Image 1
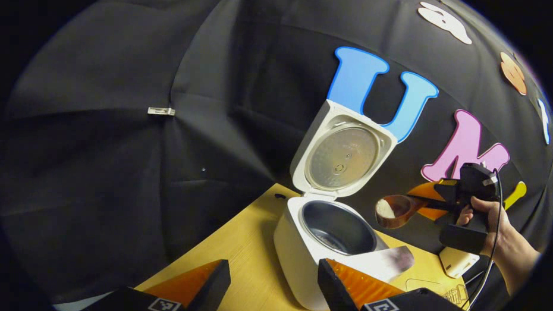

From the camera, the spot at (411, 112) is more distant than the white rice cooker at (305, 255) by 18 centimeters.
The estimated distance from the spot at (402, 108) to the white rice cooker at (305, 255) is 53 centimeters.
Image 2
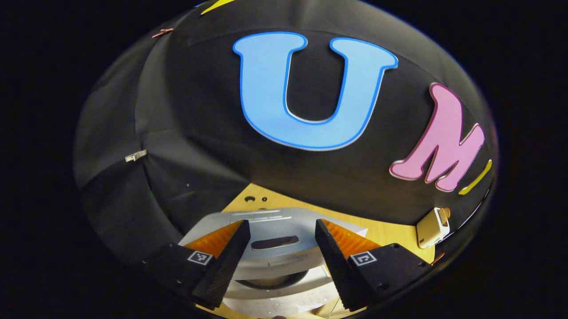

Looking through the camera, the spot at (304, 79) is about 24 centimeters away.
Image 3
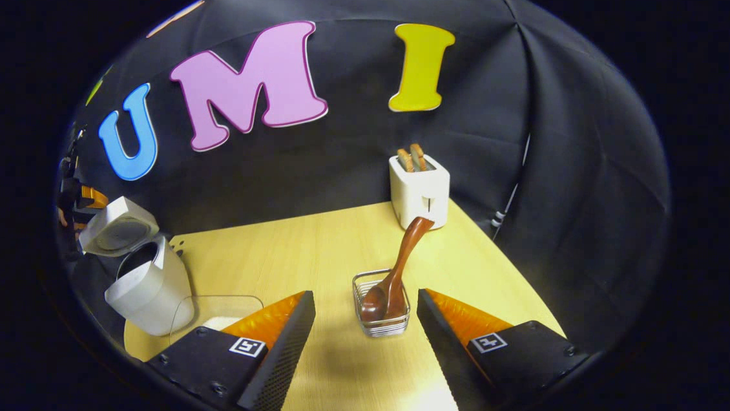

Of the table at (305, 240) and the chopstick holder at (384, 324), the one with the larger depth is the table.
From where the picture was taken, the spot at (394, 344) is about 26 centimeters away.
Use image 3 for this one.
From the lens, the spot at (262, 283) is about 40 centimeters away.
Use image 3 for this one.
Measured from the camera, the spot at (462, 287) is 35 centimeters away.
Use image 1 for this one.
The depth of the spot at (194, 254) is 31 centimeters.
